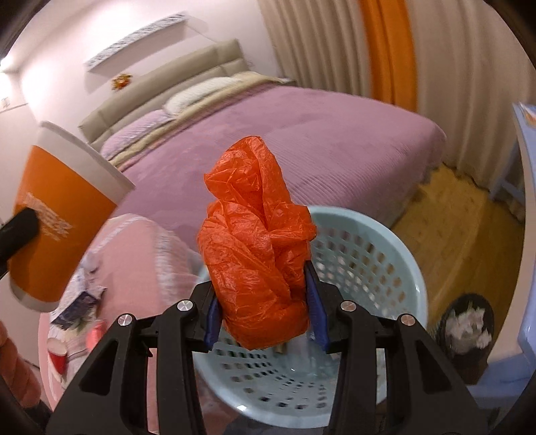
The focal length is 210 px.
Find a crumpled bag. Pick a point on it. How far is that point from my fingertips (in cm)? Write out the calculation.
Where the fingertips would meet: pixel (269, 274), depth ≈ 12.9 cm
Crumpled bag: pixel (257, 241), depth ≈ 9.6 cm
Forward = object depth − fingertip depth = 9.6 − 12.9 = -3.3 cm
Right of the fingertips ≈ -0.6 cm
Down from the fingertips ≈ -2.6 cm
Straight-line distance = √(forward² + right² + down²) = √((-3.3)² + (-0.6)² + (-2.6)²) = 4.2 cm
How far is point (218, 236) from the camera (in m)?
0.099
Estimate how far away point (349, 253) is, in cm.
27.8
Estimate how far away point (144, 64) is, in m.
1.384
